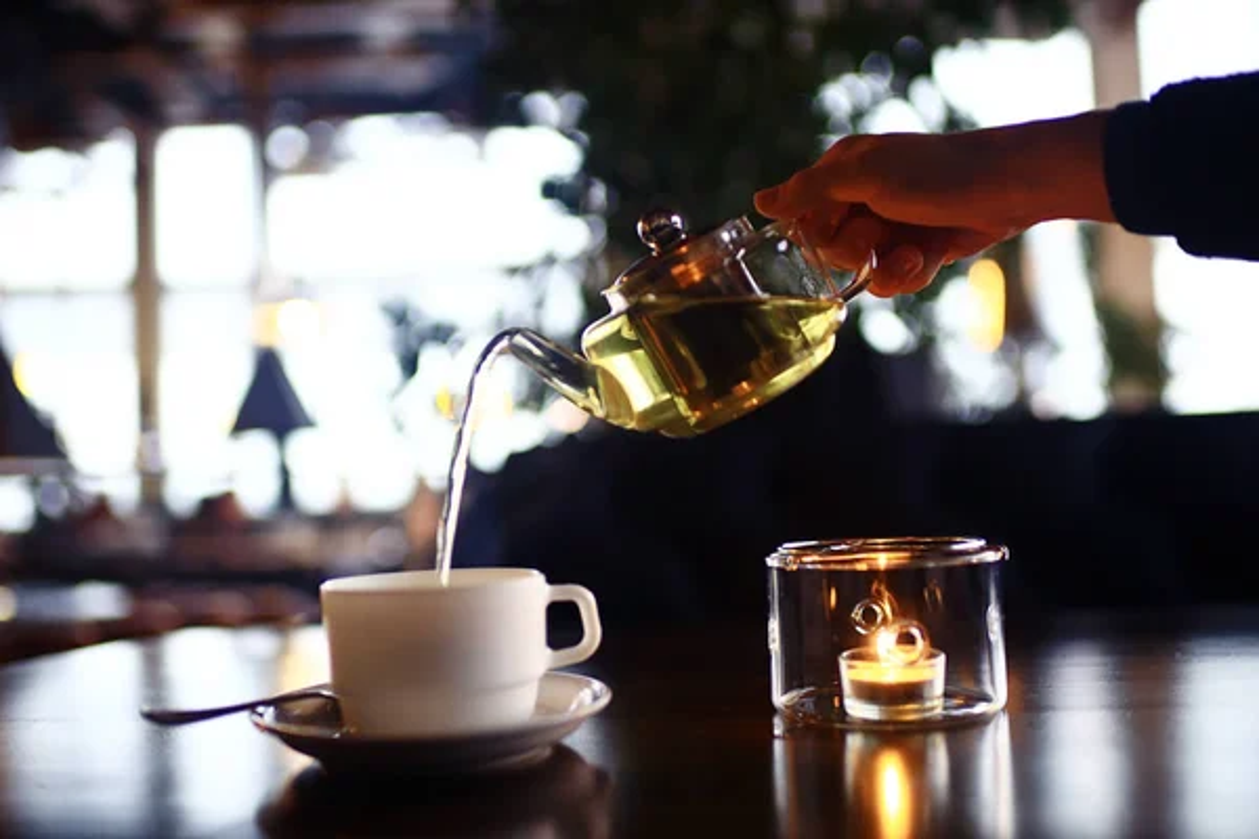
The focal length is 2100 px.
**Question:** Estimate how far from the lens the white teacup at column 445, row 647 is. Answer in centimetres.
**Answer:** about 86.4cm

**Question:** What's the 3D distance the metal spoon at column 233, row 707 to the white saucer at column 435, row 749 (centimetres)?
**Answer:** about 11.1cm

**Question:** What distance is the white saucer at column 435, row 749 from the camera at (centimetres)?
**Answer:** about 83.8cm

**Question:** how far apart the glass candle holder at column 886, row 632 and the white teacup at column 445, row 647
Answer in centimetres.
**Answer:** about 20.2cm

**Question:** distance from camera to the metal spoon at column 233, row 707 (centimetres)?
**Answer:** about 90.0cm

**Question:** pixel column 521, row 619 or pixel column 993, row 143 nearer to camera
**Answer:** pixel column 521, row 619

